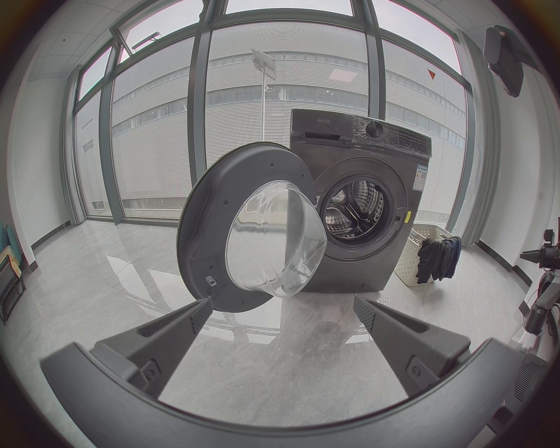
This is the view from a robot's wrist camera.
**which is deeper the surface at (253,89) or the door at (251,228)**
the surface at (253,89)

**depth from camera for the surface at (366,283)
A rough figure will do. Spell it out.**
seven hundred nine millimetres

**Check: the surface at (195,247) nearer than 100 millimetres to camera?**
no

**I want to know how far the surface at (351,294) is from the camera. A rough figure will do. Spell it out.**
seven hundred fifty millimetres

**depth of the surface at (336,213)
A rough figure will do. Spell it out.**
six hundred forty-eight millimetres

